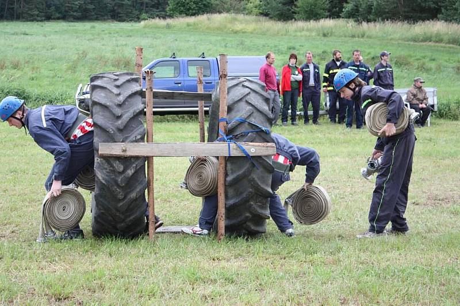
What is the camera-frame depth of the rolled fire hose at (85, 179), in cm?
1312.3
